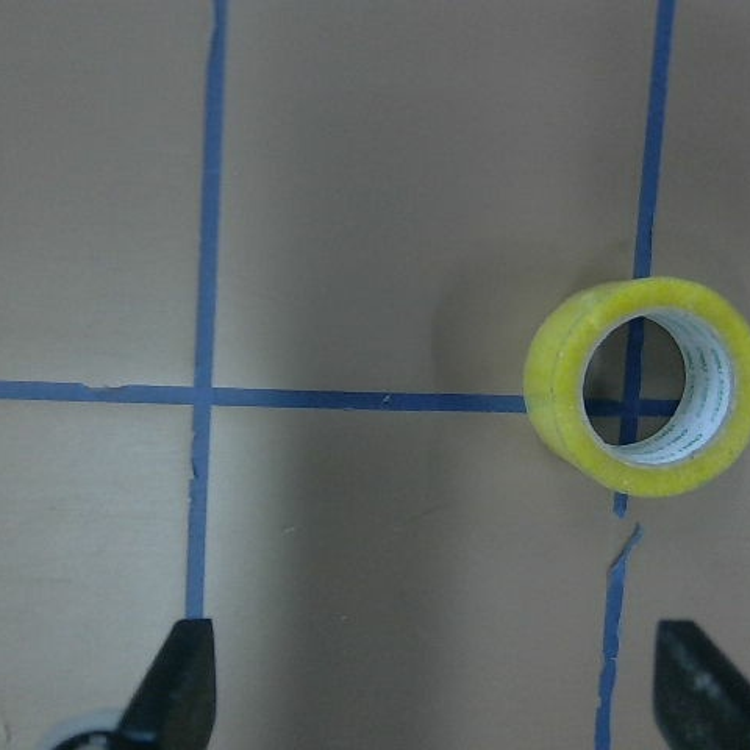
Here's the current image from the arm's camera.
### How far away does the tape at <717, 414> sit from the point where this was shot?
roughly 37.5 cm

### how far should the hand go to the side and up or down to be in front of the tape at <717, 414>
16.4 cm right; 1.4 cm up

